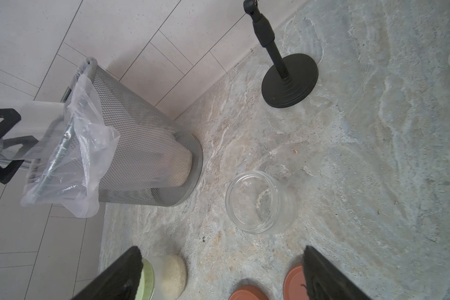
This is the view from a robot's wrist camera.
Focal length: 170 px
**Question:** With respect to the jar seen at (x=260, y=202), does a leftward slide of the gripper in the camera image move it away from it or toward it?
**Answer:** Away from it.

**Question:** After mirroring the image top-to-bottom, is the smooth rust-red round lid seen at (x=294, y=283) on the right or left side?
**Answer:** Right.

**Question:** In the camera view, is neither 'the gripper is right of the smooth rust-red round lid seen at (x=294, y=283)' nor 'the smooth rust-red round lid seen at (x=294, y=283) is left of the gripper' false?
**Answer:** No.

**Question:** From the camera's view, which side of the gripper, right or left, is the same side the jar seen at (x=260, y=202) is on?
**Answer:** Right.

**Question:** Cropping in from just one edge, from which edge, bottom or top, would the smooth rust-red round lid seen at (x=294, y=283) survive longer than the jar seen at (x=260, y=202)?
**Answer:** Top.

